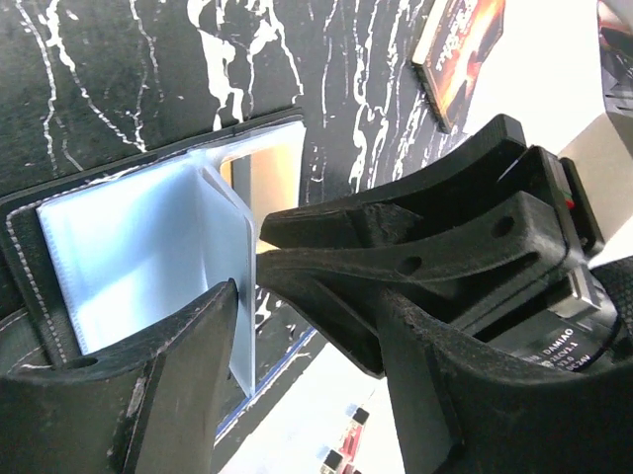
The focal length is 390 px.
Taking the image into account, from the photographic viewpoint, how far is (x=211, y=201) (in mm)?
154

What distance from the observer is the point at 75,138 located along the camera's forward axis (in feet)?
0.413

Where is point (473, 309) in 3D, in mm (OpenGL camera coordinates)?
(55, -23, -130)

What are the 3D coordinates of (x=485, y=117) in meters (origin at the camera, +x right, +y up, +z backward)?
(0.296, 0.207, -0.649)

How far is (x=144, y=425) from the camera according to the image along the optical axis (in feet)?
0.222

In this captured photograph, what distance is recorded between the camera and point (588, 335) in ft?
0.465

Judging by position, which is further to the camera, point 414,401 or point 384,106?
point 384,106

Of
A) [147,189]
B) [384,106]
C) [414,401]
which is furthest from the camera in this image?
[384,106]

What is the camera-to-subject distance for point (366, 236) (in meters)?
0.180

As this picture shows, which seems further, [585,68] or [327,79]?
[585,68]

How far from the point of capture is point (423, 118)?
0.432 metres

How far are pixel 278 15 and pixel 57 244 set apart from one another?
139mm

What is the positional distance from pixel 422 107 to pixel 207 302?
1.212 ft

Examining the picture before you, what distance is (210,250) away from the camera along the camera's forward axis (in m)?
0.172

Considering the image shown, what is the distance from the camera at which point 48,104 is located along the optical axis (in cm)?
11.5

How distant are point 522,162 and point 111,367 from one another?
14.7cm

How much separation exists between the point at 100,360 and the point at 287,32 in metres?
0.176
